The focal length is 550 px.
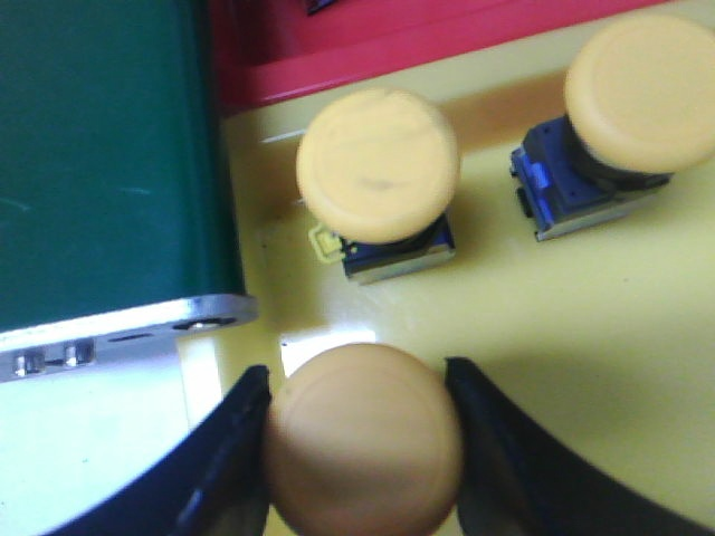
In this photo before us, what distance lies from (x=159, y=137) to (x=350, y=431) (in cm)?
9.1

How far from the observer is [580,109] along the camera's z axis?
0.126 meters

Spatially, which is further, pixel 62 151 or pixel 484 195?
pixel 484 195

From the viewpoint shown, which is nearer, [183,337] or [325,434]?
[325,434]

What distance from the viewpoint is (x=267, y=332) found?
194 millimetres

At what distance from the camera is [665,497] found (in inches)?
6.82

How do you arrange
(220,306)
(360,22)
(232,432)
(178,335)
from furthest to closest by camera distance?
1. (360,22)
2. (178,335)
3. (220,306)
4. (232,432)

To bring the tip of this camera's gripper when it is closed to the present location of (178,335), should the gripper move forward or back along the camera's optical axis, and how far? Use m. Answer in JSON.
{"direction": "forward", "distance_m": 0.039}

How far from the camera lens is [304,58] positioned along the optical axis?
18.7 centimetres

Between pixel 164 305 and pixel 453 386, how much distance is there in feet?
0.231

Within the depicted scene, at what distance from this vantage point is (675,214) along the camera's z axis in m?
0.192

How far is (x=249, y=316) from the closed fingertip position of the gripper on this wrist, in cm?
4.3

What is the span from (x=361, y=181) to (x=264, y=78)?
0.081m

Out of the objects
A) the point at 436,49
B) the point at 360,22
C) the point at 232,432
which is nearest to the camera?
the point at 232,432

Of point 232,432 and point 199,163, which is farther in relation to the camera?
point 199,163

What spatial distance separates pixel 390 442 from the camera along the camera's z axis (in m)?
0.093

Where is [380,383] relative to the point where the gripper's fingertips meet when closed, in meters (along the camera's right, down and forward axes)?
(0.002, -0.009, -0.019)

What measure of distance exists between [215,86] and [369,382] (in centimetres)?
9.9

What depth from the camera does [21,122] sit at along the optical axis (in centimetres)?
14.6

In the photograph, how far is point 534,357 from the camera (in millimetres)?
186

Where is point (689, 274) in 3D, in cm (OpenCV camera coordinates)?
(11.3, 0.6, 18.7)

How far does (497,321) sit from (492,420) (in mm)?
107

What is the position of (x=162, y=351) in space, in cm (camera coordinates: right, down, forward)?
(-7.0, 3.5, 20.2)

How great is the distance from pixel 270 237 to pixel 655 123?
0.423ft

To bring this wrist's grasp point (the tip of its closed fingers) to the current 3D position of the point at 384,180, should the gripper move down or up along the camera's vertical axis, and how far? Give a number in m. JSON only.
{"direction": "up", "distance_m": 0.049}

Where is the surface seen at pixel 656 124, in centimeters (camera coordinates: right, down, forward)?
(6.6, -2.9, 12.2)

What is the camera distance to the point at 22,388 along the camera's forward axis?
8.00 inches
